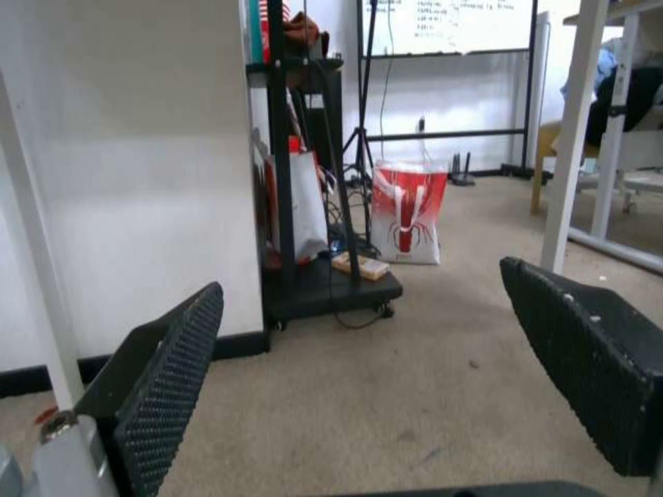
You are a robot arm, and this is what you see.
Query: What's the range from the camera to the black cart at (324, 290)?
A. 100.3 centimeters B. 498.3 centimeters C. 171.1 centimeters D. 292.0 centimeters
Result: A. 100.3 centimeters
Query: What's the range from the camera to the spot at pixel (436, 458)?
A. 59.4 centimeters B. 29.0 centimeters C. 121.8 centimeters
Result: A. 59.4 centimeters
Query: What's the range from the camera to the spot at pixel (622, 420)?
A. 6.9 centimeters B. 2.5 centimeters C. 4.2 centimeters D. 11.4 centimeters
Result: A. 6.9 centimeters
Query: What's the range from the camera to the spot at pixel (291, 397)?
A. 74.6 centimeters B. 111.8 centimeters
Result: A. 74.6 centimeters
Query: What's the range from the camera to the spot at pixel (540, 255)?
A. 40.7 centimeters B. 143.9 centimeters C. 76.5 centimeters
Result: B. 143.9 centimeters
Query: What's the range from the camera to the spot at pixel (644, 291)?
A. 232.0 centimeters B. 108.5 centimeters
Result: B. 108.5 centimeters
